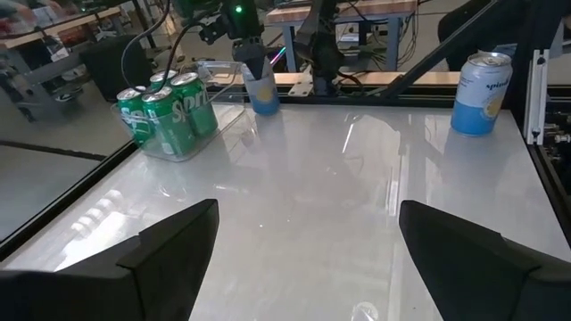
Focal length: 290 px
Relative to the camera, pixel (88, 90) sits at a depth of 137.9 inches.
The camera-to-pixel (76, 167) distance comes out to 95.1 inches.
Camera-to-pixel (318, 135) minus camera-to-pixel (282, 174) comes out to 2.9 inches.
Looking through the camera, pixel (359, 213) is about 15.7 inches away.
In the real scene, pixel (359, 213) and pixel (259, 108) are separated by 14.1 inches, point to point.
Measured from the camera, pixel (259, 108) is 25.7 inches away.
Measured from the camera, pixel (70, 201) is 20.4 inches away.
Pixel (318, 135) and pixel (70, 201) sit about 18.6 inches from each other.
